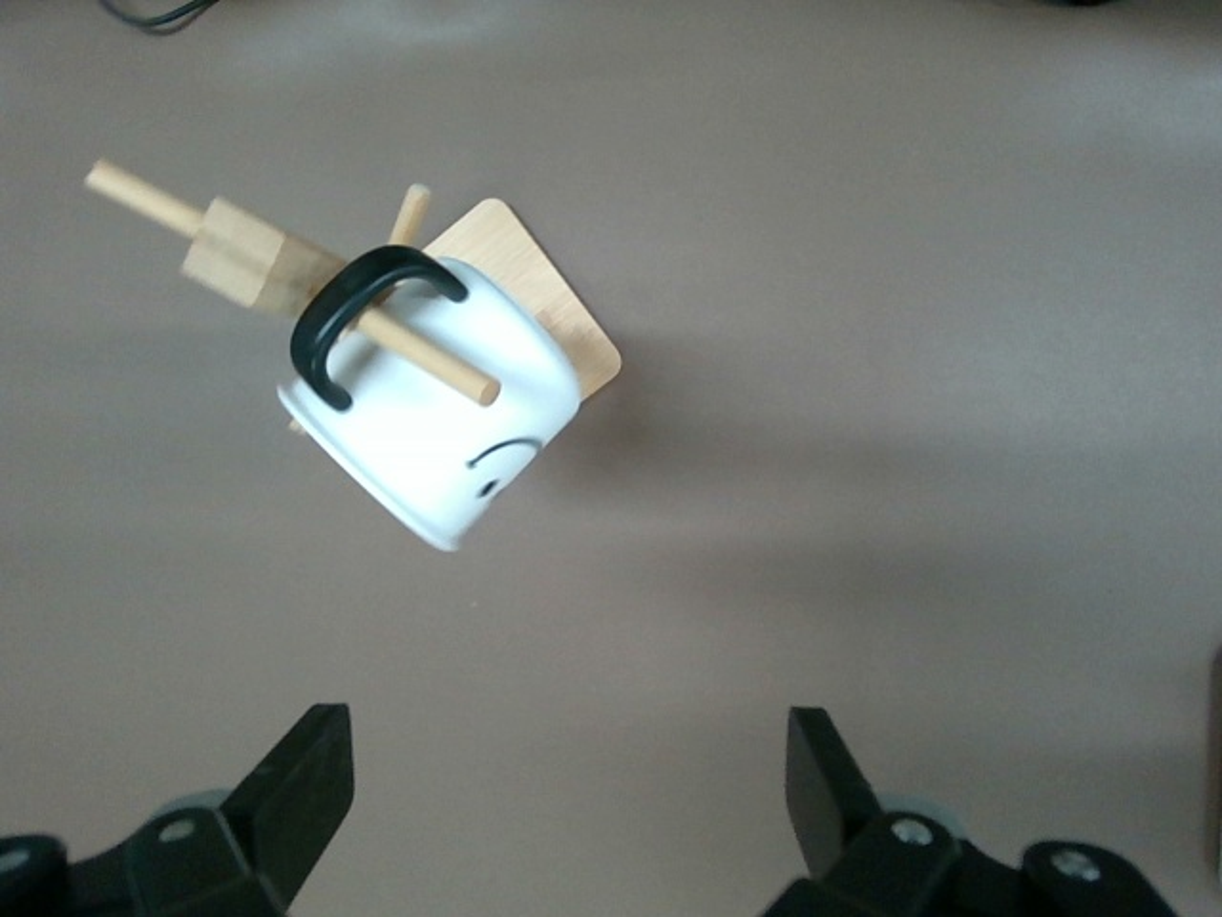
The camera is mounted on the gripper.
- If the robot grabbed at the view's centre and missed the black handle, on which side of the black handle did that attempt land, right or left?
- Right
- Which side of the black handle do I nudge, left or right, so it ends up closer to the middle of the image?
- Left
